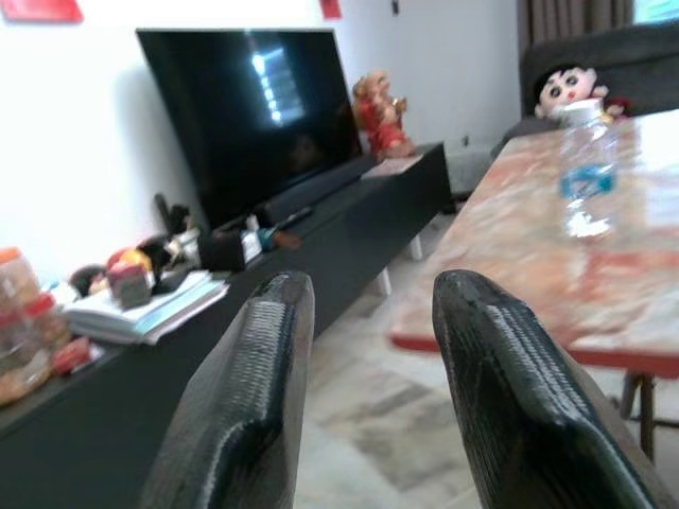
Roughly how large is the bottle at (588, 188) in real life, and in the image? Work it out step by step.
Actual span ≈ 14.0 cm
Edge pixels: (588, 100), (588, 237)
Span in pixels = 237 - 100 = 137 px
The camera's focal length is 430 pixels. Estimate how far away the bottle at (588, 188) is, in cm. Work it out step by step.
Depth = focal length · actual span / span in pixels = 430 · 14.0 / 137 = 43.9 cm
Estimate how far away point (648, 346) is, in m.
0.285
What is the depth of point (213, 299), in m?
0.965
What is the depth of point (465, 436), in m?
0.083
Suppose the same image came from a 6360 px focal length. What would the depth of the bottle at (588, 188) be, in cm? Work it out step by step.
Depth = focal length · actual span / span in pixels = 6360 · 14.0 / 137 = 649.9 cm
